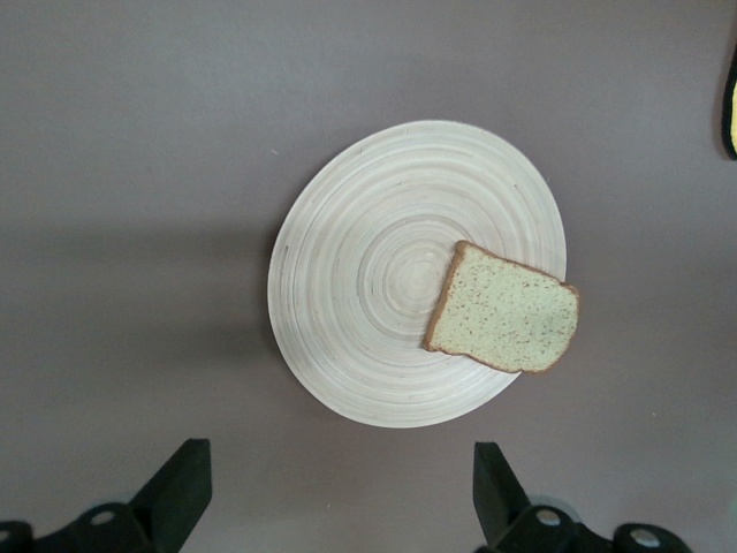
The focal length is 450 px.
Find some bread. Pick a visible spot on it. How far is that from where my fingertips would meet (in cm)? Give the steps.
Where the fingertips would meet: at (344, 450), depth ~ 16.4 cm
Bread: at (508, 316), depth ~ 44.7 cm
Forward = object depth - fingertip depth = 44.7 - 16.4 = 28.3 cm
Right of the fingertips ~ 14.7 cm
Down from the fingertips ~ -2.8 cm
Total distance = sqrt(forward**2 + right**2 + down**2) = sqrt(28.3**2 + 14.7**2 + (-2.8)**2) = 32.0 cm
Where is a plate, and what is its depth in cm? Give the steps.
Pixel: (366, 239)
Edges: (344, 415), (482, 129)
Size in the image = sqrt((482 - 344)**2 + (415 - 129)**2) = 318 px
Actual size ~ 29.7 cm
Distance = focal length * actual size / size in the image = 450 * 29.7 / 318 = 42.0 cm
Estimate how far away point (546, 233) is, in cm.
44.9
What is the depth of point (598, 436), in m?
0.587
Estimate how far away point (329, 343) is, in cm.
43.0
